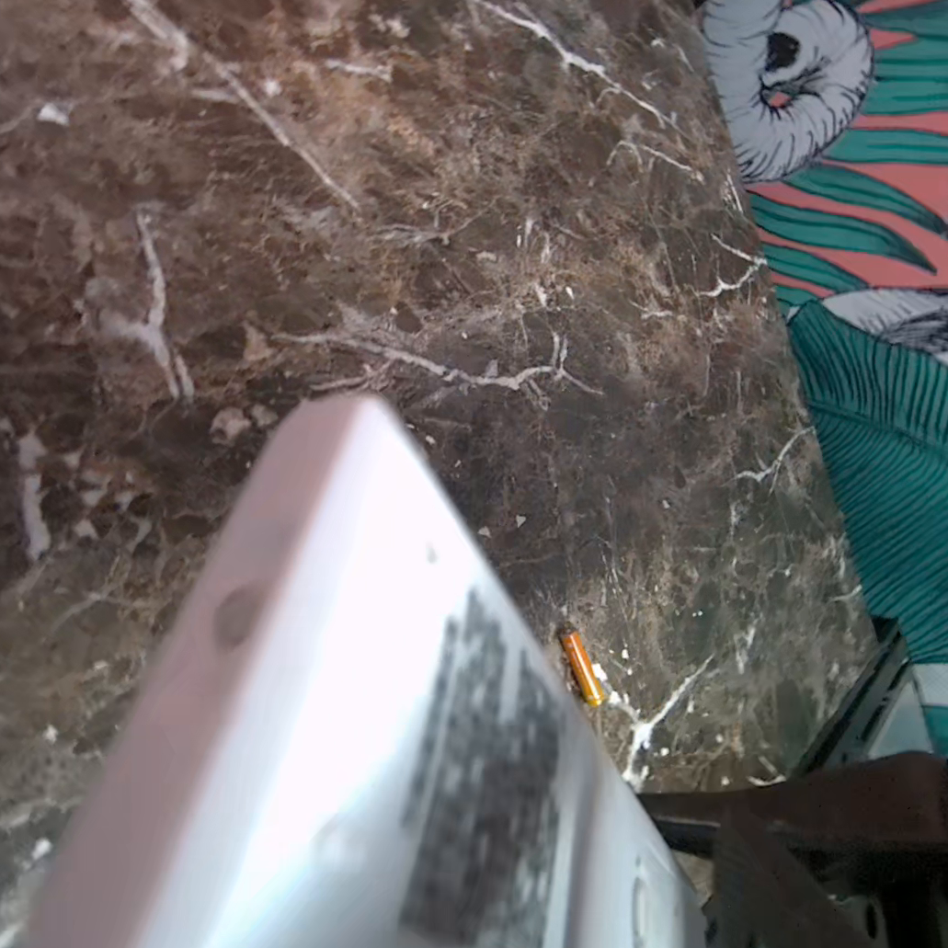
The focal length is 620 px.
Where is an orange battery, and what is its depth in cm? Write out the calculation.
Position in the image: (565, 635)
Opposite edges: (564, 627), (597, 705)
Apparent span = √((597 − 564)² + (705 − 627)²) = 85 px
Physical span ≈ 4.7 cm
Depth = focal length × physical span ÷ apparent span = 620 × 4.7 ÷ 85 = 34.3 cm
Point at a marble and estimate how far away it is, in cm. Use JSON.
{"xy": [45, 214], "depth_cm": 22.3}
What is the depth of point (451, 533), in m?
0.076
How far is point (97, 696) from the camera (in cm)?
20.7
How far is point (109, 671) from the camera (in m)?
0.210
